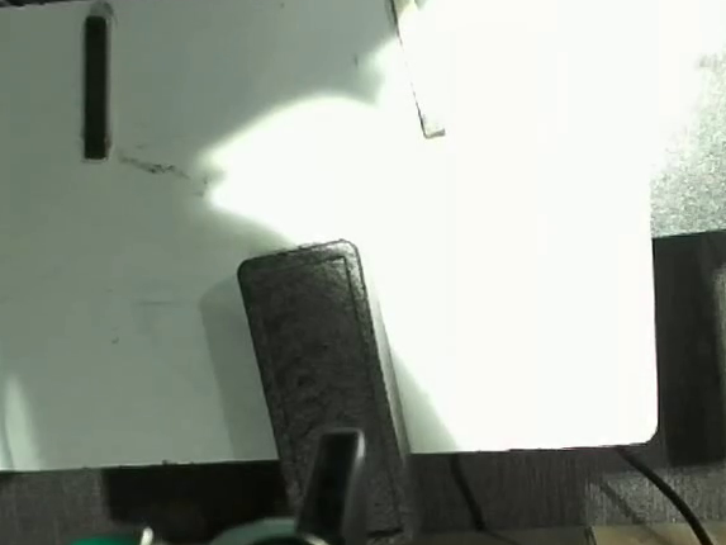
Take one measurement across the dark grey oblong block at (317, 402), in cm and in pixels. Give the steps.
Actual span ~ 5.2 cm
Edge pixels: (268, 413), (396, 385)
Span in pixels = sqrt((396 - 268)**2 + (413 - 385)**2) = 131 px
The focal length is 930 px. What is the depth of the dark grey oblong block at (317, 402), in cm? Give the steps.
Depth = focal length * actual span / span in pixels = 930 * 5.2 / 131 = 36.9 cm
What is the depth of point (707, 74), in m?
0.42
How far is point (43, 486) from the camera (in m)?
1.27
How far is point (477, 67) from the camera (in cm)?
37.6
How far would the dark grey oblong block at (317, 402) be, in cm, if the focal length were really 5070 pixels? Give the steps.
Depth = focal length * actual span / span in pixels = 5070 * 5.2 / 131 = 201.3 cm
